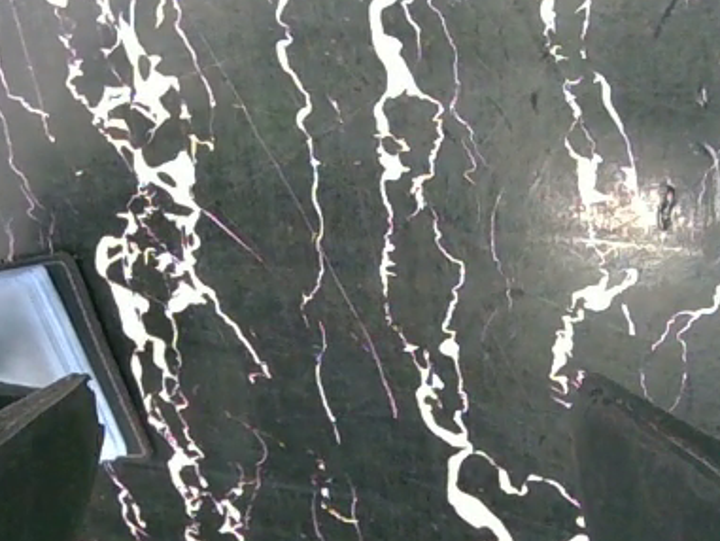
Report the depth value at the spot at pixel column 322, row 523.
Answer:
Maybe 353 millimeters.
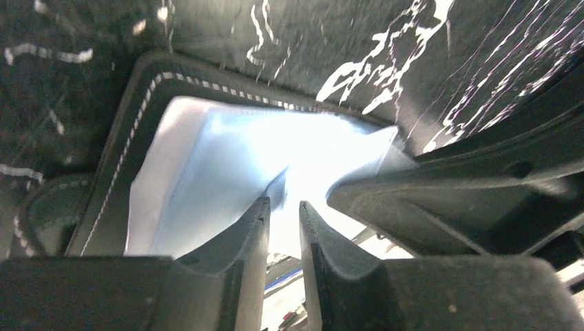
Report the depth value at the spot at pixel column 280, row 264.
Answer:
Maybe 311 millimeters.
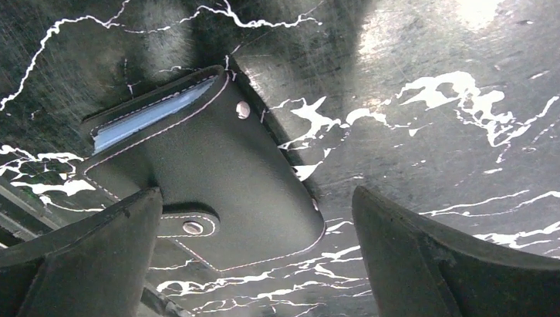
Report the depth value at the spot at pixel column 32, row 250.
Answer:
Maybe 75 millimeters.
